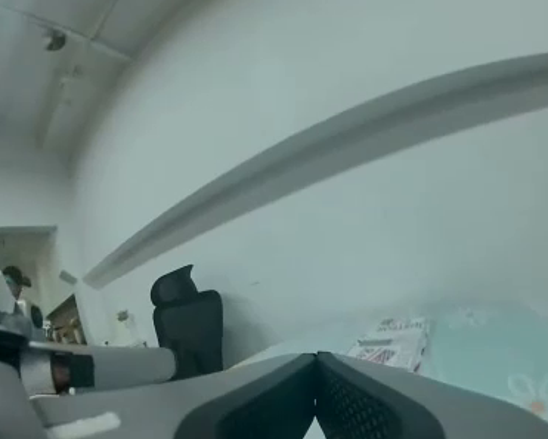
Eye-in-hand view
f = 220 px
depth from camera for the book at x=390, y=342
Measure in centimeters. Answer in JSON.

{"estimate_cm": 43.1}

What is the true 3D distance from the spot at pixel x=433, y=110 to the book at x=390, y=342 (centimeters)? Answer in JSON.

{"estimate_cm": 88.2}

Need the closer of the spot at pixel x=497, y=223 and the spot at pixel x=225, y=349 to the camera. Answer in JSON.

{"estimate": "spot at pixel x=497, y=223"}

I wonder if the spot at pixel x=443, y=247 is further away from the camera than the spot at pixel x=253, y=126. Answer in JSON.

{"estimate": false}

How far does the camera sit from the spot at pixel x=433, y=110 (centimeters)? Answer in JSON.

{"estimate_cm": 72.3}

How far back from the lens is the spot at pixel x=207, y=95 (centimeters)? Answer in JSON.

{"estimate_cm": 114.7}

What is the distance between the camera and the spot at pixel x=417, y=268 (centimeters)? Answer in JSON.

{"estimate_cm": 71.2}

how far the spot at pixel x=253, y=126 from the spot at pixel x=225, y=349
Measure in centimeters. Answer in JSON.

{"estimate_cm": 121.0}

